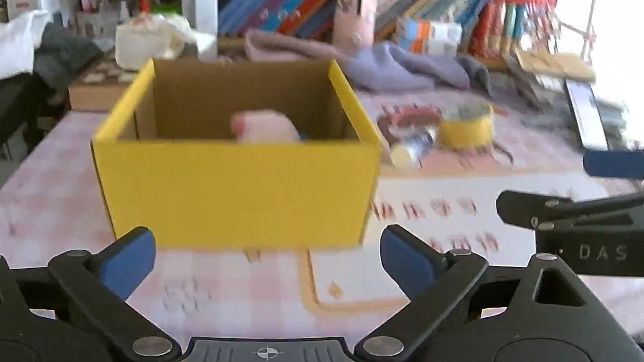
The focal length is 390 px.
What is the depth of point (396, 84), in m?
0.71
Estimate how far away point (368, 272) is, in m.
0.34
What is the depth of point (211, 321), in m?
0.29
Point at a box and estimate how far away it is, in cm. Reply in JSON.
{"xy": [172, 168], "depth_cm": 31.0}
